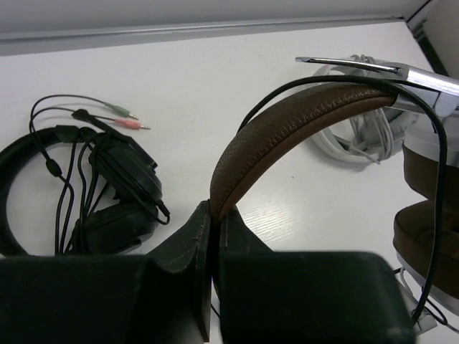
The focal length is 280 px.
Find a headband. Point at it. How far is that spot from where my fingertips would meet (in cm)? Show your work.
Where the fingertips would meet: at (219, 207), depth ≈ 14.9 cm
Headband: at (287, 122), depth ≈ 10.1 cm
Ahead = object depth - fingertip depth = 10.1 - 14.9 = -4.8 cm
Right of the fingertips ≈ 2.6 cm
Down from the fingertips ≈ -3.6 cm
Total distance = √(ahead² + right² + down²) = √((-4.8)² + 2.6² + (-3.6)²) = 6.5 cm
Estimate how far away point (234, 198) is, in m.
0.11
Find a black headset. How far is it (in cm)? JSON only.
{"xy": [128, 166], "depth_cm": 29.8}
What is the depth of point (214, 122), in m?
0.43
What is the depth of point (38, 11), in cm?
39.1
